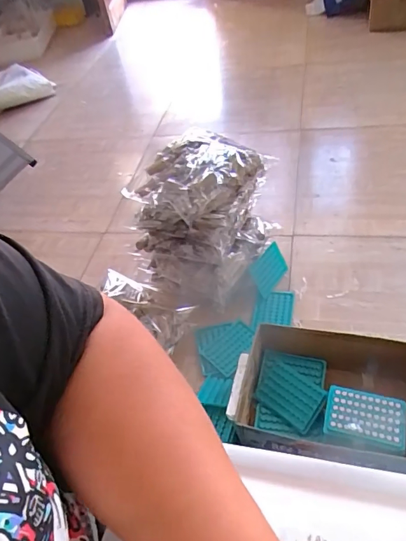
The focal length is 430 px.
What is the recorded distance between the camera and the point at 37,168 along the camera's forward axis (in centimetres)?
144.5

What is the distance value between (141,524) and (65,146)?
1.550 meters

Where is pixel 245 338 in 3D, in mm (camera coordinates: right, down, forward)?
(103, 167, 1042)

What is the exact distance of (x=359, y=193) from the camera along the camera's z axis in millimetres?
1412

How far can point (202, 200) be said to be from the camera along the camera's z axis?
2.916 ft

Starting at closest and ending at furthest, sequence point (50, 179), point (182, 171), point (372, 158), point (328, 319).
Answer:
point (182, 171) → point (328, 319) → point (50, 179) → point (372, 158)

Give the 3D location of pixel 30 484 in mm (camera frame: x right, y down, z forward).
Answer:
(-82, 102, 203)

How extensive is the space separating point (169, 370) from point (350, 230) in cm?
110.6

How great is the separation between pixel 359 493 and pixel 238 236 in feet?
2.629

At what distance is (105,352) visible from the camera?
0.283 meters

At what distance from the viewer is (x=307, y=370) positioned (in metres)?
0.888

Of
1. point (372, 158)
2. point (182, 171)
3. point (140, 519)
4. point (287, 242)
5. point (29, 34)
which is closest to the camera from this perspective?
point (140, 519)

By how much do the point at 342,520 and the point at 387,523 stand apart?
1.10 inches

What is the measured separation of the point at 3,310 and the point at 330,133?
1.762 metres

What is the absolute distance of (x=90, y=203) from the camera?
56.04 inches

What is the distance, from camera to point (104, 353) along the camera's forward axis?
11.14 inches

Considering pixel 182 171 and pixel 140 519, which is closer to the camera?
pixel 140 519

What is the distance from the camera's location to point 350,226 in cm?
127.6

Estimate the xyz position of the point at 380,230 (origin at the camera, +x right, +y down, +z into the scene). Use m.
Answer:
(0.535, -0.120, 1.282)

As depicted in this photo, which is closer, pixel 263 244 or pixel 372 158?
pixel 263 244

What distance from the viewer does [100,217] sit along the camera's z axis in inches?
54.98

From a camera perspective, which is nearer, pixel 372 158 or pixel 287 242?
pixel 287 242

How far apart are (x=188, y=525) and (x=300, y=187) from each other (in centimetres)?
145.7
